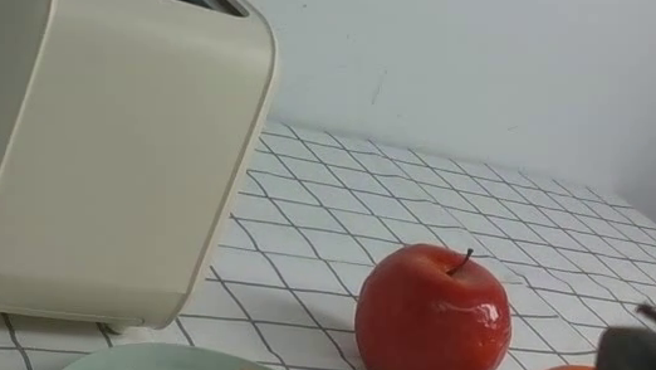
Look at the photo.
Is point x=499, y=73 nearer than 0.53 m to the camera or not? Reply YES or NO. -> NO
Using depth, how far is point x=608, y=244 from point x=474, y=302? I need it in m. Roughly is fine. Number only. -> 0.50
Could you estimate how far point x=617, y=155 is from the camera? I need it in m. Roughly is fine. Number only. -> 1.20
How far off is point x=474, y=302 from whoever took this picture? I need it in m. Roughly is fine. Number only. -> 0.59
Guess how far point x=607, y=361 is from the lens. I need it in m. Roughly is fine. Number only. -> 0.11
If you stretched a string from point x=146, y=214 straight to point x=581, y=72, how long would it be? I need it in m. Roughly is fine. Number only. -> 0.72
